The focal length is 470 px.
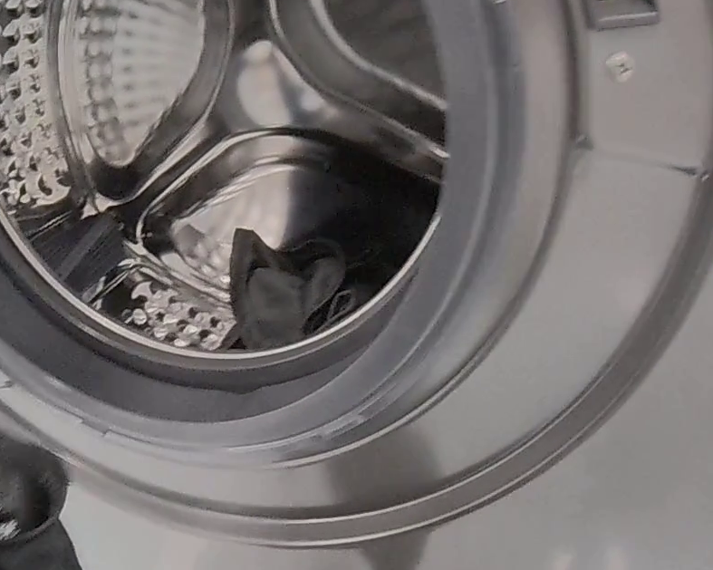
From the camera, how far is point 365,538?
0.25 meters

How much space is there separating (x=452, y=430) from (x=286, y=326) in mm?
167

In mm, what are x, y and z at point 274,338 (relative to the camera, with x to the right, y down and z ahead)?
(-60, 39, 346)

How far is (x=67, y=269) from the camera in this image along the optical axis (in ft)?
1.27

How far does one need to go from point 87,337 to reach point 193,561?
18.9 cm

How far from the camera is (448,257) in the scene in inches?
6.64

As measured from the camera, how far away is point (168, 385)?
0.28 m

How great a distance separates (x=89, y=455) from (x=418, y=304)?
0.836 feet

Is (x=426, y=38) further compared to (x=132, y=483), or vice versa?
(x=426, y=38)

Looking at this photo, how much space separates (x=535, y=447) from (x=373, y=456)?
0.08m

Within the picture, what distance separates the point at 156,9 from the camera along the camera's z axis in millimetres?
410

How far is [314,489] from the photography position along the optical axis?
24.8 cm

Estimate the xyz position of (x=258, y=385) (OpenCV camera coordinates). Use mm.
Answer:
(-59, 62, 285)

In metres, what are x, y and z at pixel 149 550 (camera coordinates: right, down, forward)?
(-0.154, 0.209, 0.305)

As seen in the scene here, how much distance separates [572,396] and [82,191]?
0.52m

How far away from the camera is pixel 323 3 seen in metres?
0.39

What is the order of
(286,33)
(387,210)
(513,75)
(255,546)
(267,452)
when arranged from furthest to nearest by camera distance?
(387,210) → (286,33) → (255,546) → (267,452) → (513,75)

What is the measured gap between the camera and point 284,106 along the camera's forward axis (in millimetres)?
427

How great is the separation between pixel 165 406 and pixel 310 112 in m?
0.29

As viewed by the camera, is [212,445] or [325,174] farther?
[325,174]

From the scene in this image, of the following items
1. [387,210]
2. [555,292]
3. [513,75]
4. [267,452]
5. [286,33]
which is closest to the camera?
[513,75]

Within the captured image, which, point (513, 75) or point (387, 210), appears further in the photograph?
point (387, 210)

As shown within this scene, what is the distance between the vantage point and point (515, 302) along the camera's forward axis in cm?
18.0
